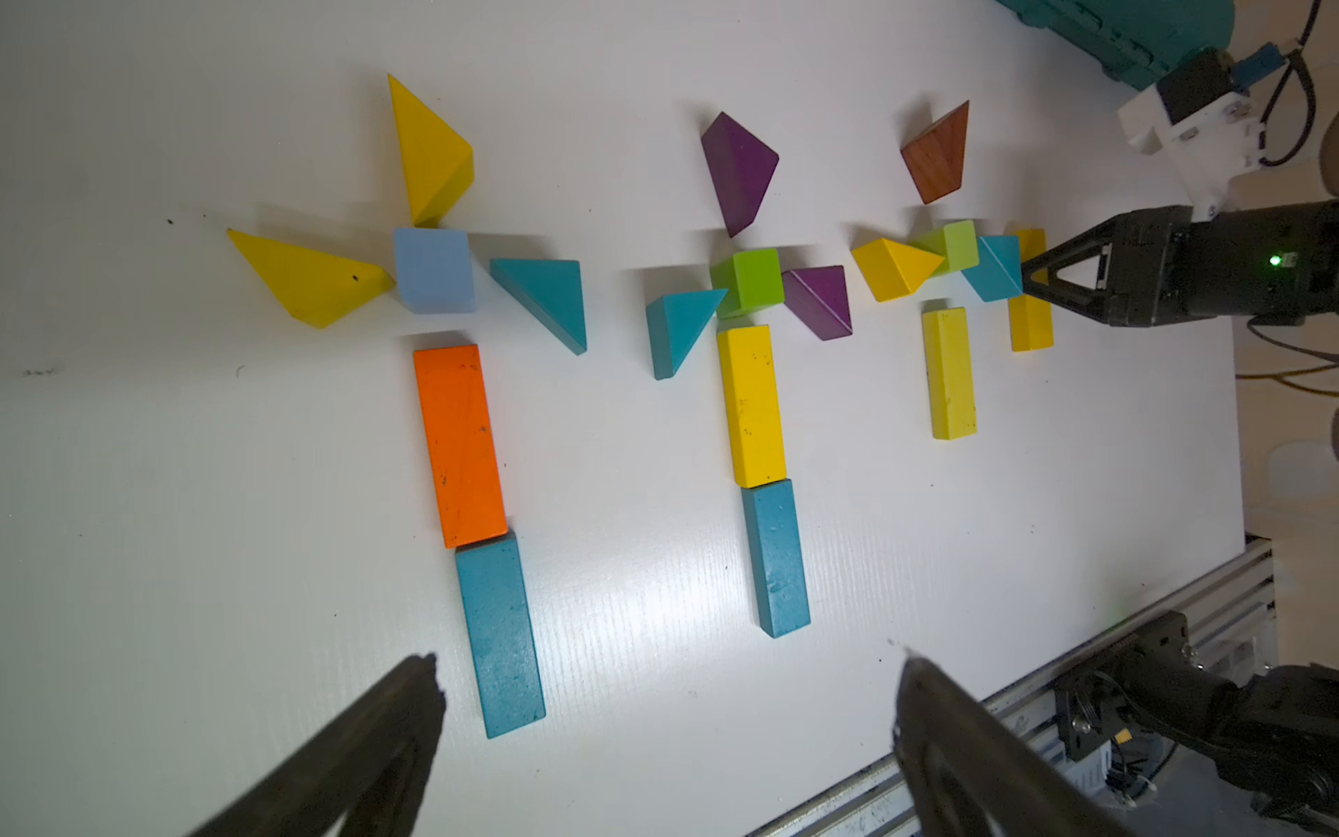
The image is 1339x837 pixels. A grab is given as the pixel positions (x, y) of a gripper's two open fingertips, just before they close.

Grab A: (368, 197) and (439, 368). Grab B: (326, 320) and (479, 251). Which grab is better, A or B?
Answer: A

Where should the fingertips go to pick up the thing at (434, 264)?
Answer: [[391, 308], [490, 309]]

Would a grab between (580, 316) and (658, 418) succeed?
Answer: No

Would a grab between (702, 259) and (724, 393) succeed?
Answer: No

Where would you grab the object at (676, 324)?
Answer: [[657, 395], [699, 278]]

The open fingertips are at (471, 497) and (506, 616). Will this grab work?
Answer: No

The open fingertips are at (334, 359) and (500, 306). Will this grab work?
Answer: No

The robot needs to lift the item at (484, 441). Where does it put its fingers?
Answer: [[425, 555], [535, 524]]

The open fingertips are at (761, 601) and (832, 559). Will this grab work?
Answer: No

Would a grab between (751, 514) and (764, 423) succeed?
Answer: No

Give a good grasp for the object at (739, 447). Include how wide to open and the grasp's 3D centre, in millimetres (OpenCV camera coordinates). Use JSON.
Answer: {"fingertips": [[722, 492], [795, 470]], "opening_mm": 54, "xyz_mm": [58, 38, 296]}

